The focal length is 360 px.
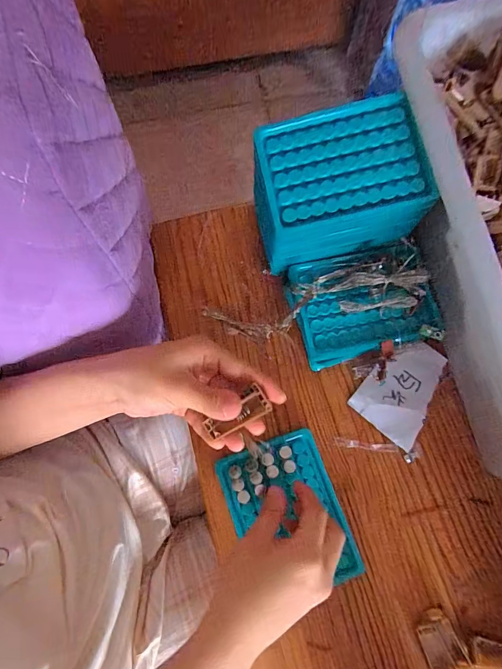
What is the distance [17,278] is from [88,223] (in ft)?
0.167

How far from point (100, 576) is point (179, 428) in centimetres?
15.5

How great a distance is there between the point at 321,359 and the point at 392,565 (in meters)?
0.197

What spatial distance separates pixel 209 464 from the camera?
0.352m

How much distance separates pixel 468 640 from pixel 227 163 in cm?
109.1

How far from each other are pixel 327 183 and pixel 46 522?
1.181ft

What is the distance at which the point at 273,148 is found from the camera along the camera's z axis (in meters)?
0.308

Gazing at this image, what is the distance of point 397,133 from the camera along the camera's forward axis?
305 millimetres

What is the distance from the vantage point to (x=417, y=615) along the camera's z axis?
0.966ft

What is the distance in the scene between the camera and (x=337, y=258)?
360 mm

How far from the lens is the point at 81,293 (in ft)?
0.748

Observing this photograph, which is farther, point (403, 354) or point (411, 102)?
point (403, 354)

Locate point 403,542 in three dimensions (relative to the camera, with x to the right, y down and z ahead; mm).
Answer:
(139, 191, 316)

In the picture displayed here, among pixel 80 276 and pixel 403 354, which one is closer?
pixel 80 276

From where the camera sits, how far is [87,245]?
207 mm

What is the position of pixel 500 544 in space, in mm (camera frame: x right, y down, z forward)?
(223, 189, 315)

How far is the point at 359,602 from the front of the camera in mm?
299

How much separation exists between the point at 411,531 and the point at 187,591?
0.218 metres

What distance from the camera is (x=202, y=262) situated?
38.8 centimetres

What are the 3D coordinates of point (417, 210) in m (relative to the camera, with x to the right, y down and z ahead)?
(0.134, -0.099, 0.308)
